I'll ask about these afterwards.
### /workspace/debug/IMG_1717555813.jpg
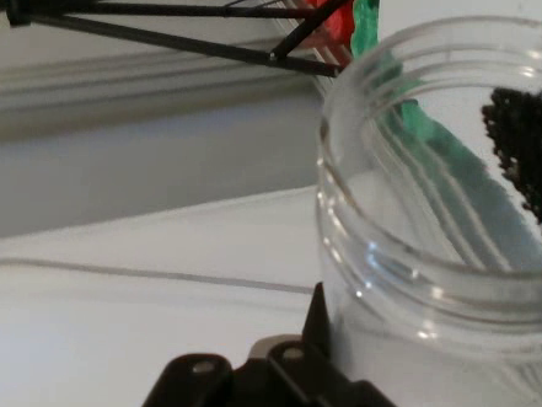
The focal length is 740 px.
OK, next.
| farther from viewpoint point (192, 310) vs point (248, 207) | point (248, 207) |
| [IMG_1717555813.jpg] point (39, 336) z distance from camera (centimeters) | 81 |
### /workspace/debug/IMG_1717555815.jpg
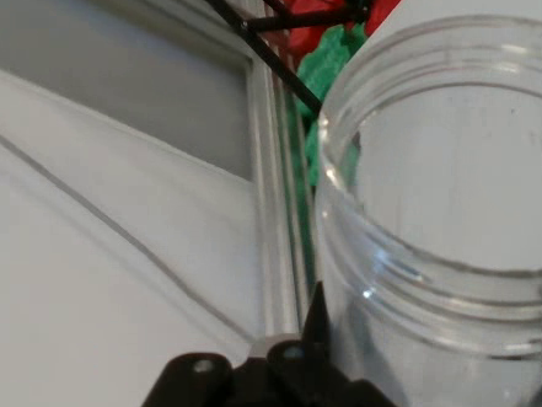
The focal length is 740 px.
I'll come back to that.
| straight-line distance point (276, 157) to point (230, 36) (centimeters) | 30 |
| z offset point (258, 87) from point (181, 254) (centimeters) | 27 |
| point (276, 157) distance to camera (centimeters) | 97 |
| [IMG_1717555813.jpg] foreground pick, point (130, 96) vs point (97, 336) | point (97, 336) |
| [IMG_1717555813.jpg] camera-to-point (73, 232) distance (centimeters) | 93 |
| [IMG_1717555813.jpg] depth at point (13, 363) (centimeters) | 79 |
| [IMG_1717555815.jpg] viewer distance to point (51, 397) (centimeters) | 65 |
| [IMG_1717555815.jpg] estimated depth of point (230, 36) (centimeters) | 117 |
